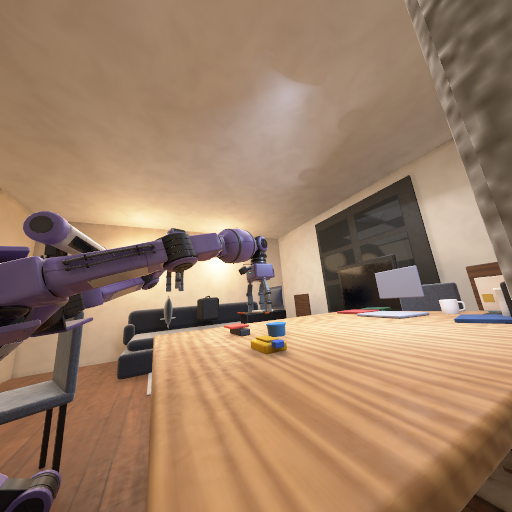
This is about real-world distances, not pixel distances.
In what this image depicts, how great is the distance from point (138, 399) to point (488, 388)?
2.774 meters

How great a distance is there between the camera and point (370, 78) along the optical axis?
185.2 cm

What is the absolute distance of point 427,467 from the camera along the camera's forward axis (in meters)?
0.202

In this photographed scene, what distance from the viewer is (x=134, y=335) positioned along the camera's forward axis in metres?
3.716

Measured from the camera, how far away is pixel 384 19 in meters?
1.458

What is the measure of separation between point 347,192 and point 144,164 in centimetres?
349.9

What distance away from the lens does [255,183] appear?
3345mm

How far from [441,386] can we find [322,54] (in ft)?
7.524

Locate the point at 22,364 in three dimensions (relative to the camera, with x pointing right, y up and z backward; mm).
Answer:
(-3986, -1852, -3403)

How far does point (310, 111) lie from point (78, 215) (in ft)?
14.851

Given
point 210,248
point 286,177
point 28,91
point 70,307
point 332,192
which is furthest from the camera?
point 332,192

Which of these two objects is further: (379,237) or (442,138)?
(379,237)

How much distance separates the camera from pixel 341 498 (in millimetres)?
177

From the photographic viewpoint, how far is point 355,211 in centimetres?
391.7

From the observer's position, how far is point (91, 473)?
46.78 inches

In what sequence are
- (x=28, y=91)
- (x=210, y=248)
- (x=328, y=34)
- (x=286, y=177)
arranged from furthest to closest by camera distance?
(x=286, y=177)
(x=28, y=91)
(x=328, y=34)
(x=210, y=248)

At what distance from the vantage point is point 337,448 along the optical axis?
235 millimetres

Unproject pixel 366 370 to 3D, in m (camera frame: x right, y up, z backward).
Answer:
(0.258, -0.267, -0.465)

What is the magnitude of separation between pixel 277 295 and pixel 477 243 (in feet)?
10.618

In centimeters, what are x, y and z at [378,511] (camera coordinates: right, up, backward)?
(10.2, -21.2, -16.6)

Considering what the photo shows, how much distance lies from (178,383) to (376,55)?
102.95 inches

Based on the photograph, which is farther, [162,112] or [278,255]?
[278,255]

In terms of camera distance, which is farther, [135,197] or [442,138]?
[135,197]
